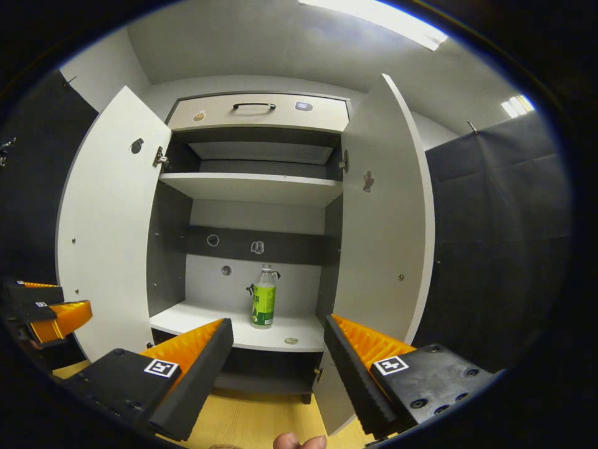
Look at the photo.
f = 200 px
Tell me which of the small round disc located at <290, 341> and the point at <179, 93> is more distant from the lens.
(a) the point at <179, 93>
(b) the small round disc located at <290, 341>
=> (a)
Tell me which of the point at <390, 222> and the point at <306, 135> is more distant from the lens.
(a) the point at <306, 135>
(b) the point at <390, 222>
=> (a)
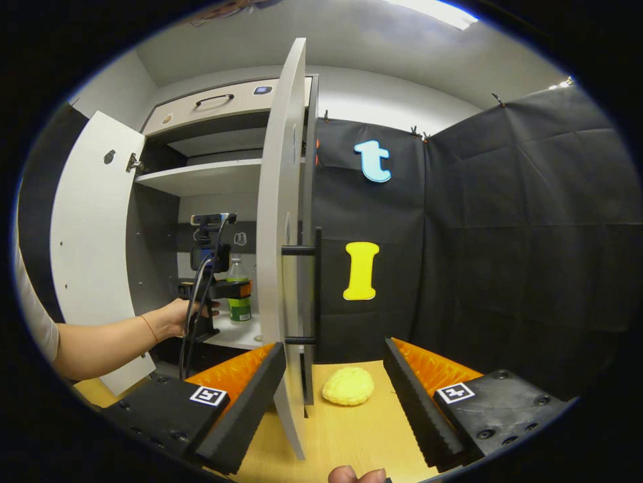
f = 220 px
Tell me which of the point at <270, 273> and the point at <427, 329> is more distant from the lens.
(a) the point at <270, 273>
(b) the point at <427, 329>
=> (b)
Tell me which of the point at <335, 276> and the point at <175, 217> is more distant from the lens.
(a) the point at <335, 276>
(b) the point at <175, 217>
=> (a)
